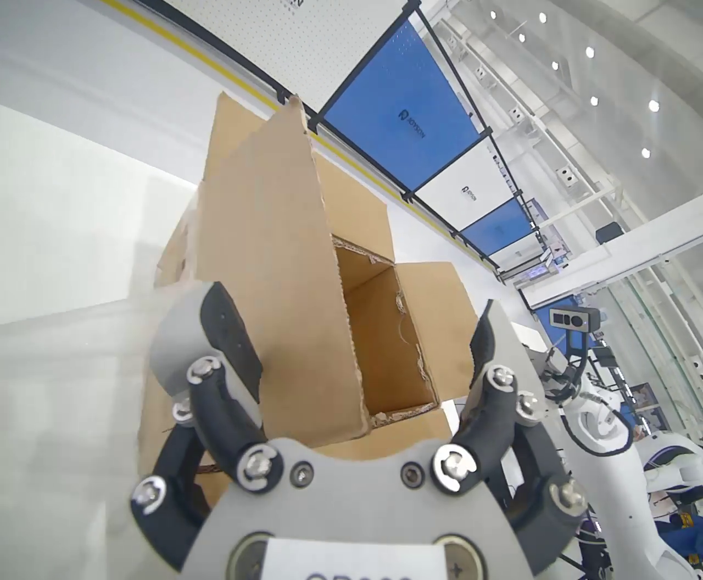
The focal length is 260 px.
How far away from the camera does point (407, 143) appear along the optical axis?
2713 millimetres

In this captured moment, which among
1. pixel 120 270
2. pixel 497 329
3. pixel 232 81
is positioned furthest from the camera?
pixel 232 81

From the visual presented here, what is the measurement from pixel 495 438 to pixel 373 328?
39.4cm

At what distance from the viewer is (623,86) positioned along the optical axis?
146.68 inches

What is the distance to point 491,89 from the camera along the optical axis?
189.91 inches

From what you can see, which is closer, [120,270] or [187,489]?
[187,489]

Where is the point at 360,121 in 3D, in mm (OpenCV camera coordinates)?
(28, -1580, 2408)

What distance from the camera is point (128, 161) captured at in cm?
35.7

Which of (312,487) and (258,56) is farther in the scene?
(258,56)

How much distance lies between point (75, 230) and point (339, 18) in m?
2.330

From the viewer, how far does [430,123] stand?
255.5cm

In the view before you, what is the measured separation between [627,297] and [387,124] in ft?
19.366

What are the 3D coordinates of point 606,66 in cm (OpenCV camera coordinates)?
(414.5, -373.5, 377.8)

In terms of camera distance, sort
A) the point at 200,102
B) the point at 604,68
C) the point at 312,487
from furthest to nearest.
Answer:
the point at 604,68 → the point at 200,102 → the point at 312,487

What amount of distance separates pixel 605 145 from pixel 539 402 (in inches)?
284.77

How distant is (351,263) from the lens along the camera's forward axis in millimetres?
416

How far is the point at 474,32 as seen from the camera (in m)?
4.625

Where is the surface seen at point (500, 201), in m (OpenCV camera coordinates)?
(2.102, -1.307, 3.799)

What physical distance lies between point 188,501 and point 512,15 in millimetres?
7366

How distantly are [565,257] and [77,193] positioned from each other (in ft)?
22.114

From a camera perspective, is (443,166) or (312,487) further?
(443,166)

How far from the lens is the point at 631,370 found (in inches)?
185.42

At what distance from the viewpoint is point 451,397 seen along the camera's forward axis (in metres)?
0.366
